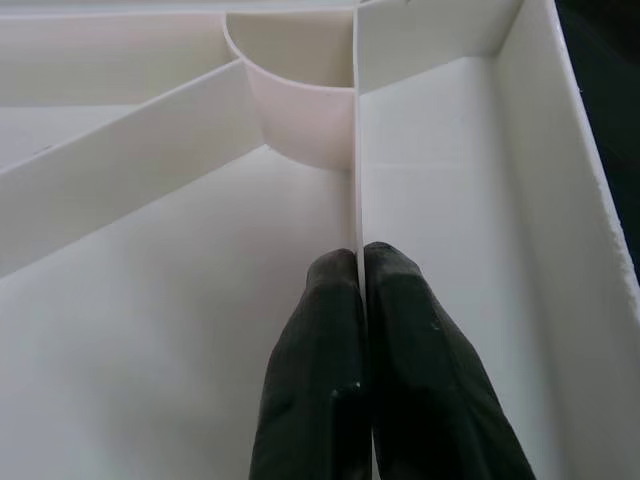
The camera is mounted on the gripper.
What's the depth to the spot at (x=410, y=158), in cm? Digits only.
13.5
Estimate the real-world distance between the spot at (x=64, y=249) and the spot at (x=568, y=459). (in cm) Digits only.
15.5
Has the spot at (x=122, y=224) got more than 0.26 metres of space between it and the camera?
No.
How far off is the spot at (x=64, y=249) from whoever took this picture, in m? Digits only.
0.133
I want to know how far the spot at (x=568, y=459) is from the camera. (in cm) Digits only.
9.4
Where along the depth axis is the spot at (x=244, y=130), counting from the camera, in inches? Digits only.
5.3
